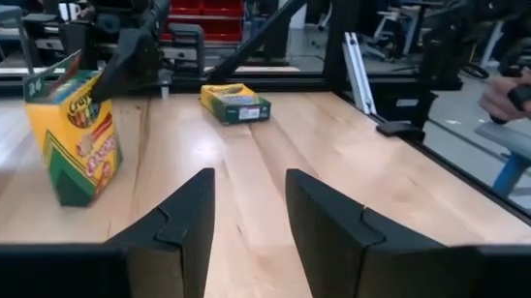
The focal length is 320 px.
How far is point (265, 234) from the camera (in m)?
0.24
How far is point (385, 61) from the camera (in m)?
3.95
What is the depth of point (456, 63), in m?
0.60
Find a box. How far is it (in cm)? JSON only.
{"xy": [73, 127], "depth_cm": 23.5}
